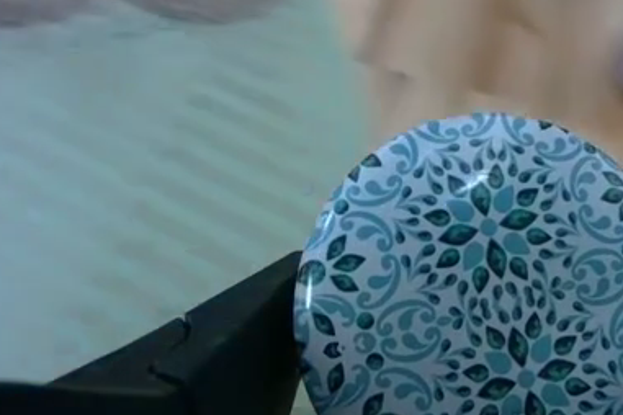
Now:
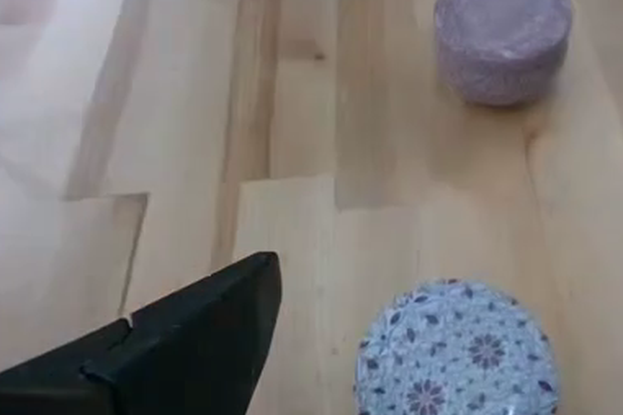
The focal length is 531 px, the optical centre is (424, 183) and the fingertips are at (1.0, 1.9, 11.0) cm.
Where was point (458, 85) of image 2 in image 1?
[621, 79]
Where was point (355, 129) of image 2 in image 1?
[548, 84]
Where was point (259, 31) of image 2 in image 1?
out of view
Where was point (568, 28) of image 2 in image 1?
out of view
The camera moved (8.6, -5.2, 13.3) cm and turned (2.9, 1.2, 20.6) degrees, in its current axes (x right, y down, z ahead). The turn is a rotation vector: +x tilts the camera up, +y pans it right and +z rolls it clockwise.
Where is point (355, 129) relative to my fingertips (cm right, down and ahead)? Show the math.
In image 1: (548, 84)
Lens distortion: small
With the camera's turn undone = (548, 84) rotated by (-2.9, -1.2, -20.6) degrees = (498, 77)
Disparity in x = 498 − 355 = 143 px
Pixels from centre = 498 − 424 = 74 px
Depth = (focal length × move right − pixels from centre × move ahead) ÷ disparity = (531 × 8.6 − 74 × 13.3) ÷ 143 = (4566.6 − 984.2) ÷ 143 = 3582.4 ÷ 143 = 25.1 cm
Right of the camera = (x − centre x) × depth ÷ focal length = (355 − 424) × 25.1 ÷ 531 = -3.3 cm
Down from the camera = (y − centre y) × depth ÷ focal length = (129 − 183) × 25.1 ÷ 531 = -2.6 cm
Offset = (right, down, depth) − fingertips = (-3.3, -2.6, 25.1) − (1.0, 1.9, 11.0) = (-4.3, -4.5, 14.1) cm
Would closing now pinch that exact spot? no
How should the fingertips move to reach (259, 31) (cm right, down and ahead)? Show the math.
In image 1: out of view, so can't triangulate
Estimated depth ≈ 29.1 cm
Right of the camera = (x − centre x) × depth ÷ focal length = (259 − 424) × 29.1 ÷ 531 = -9.0 cm
Down from the camera = (y − centre y) × depth ÷ focal length = (31 − 183) × 29.1 ÷ 531 = -8.3 cm
Offset = (right, down, depth) − fingertips = (-9.0, -8.3, 29.1) − (1.0, 1.9, 11.0) = (-10.0, -10.2, 18.1) cm
Would closing now pinch that exact spot? no
